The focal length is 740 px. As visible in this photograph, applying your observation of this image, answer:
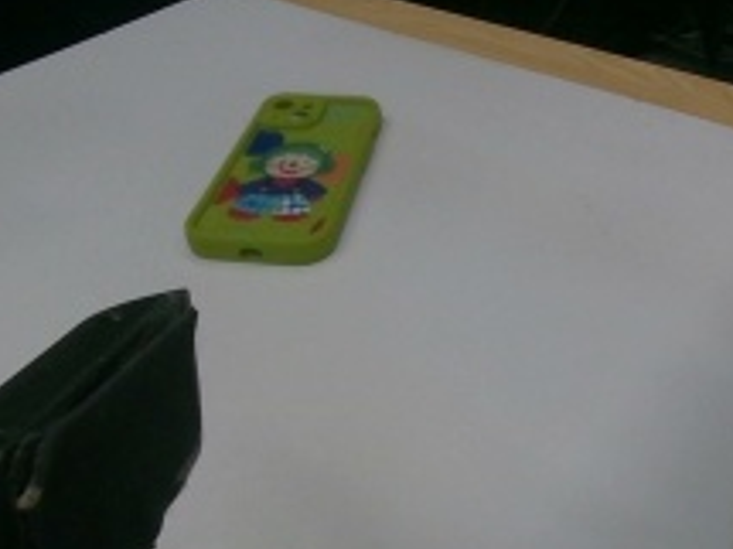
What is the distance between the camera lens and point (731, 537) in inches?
9.01

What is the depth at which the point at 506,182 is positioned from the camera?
1.312ft

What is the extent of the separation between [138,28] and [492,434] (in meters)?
0.485

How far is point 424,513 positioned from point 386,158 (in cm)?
23.2

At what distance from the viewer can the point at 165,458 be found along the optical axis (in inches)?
3.17

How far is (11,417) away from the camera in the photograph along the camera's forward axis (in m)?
0.067

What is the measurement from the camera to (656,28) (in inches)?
75.73

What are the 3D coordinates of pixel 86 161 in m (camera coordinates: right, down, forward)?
(-0.164, -0.067, 0.458)

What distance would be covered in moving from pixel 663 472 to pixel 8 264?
0.322m

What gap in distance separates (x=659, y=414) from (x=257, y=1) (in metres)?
0.507

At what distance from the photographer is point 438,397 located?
0.949 ft

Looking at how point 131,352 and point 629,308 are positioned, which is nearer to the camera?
point 131,352

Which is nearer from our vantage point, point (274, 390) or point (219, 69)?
point (274, 390)

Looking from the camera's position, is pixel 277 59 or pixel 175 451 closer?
pixel 175 451

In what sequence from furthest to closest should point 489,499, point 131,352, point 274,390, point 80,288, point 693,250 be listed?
1. point 80,288
2. point 693,250
3. point 274,390
4. point 489,499
5. point 131,352

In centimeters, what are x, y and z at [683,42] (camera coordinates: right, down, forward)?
(85.2, -62.3, 191.9)

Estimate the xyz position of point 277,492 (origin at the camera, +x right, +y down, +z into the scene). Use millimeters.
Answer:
(-31, 77, 265)

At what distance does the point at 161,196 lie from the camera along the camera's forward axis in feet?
1.384

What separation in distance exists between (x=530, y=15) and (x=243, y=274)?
144.0cm

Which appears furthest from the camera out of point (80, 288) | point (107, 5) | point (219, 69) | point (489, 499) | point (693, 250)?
point (107, 5)

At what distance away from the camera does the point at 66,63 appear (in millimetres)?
575

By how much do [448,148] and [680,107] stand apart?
0.179m

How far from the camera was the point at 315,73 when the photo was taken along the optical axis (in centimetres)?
52.5
